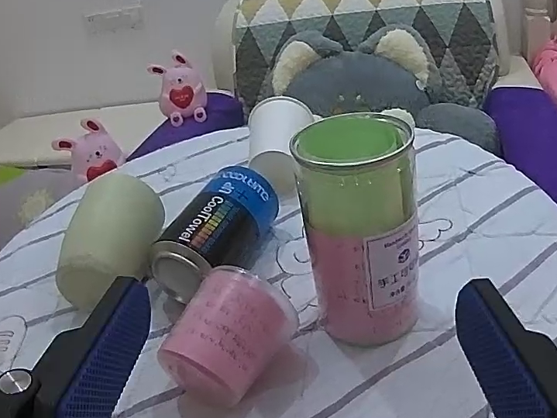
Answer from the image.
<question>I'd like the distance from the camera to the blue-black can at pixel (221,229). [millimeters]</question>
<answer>About 336 millimeters</answer>
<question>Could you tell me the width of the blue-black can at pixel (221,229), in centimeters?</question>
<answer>About 6.3 centimeters</answer>
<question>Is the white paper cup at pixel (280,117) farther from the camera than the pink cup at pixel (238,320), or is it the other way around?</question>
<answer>The white paper cup</answer>
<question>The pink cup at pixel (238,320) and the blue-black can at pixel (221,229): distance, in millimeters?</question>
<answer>About 94 millimeters</answer>
